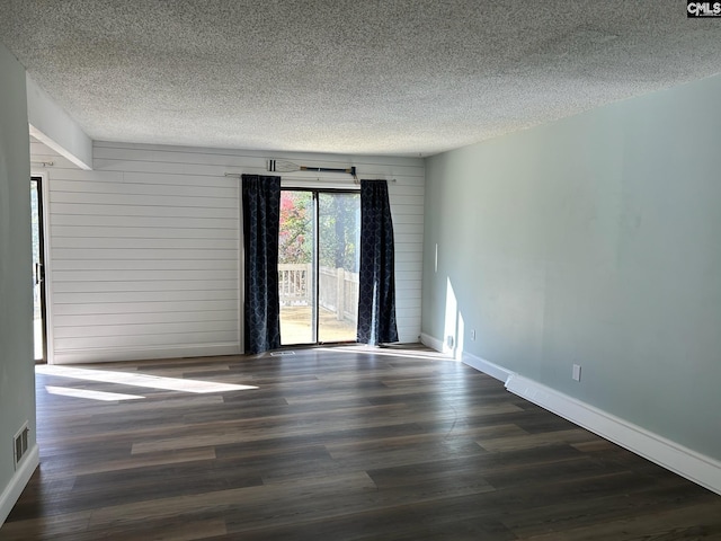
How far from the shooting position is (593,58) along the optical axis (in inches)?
108

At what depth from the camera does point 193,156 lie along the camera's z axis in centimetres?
579

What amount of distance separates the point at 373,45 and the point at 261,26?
56 cm

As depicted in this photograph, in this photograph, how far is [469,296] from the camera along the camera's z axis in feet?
18.7

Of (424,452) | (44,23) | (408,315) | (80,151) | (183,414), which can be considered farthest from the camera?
(408,315)

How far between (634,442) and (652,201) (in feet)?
5.23

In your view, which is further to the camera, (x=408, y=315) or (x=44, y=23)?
(x=408, y=315)

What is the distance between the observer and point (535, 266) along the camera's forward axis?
4559 millimetres

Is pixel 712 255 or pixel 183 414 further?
pixel 183 414

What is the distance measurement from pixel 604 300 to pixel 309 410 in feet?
7.82

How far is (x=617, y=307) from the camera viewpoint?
3674mm

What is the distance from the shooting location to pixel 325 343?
6574mm

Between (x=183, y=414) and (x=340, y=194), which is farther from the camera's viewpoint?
(x=340, y=194)

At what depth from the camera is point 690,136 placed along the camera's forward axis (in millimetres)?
3117

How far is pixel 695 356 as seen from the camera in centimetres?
310

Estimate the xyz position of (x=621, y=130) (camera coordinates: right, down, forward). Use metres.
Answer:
(1.80, -0.97, 3.62)

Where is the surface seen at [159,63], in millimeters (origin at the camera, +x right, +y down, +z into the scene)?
(-1122, -1153, 2922)

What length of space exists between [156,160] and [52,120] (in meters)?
1.89

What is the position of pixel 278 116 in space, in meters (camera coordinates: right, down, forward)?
(-0.66, -1.24, 4.23)

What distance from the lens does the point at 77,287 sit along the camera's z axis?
5516mm

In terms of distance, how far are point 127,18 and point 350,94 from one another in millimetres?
1551

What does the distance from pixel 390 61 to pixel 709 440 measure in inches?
111

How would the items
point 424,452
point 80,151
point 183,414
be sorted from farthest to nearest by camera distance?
point 80,151, point 183,414, point 424,452
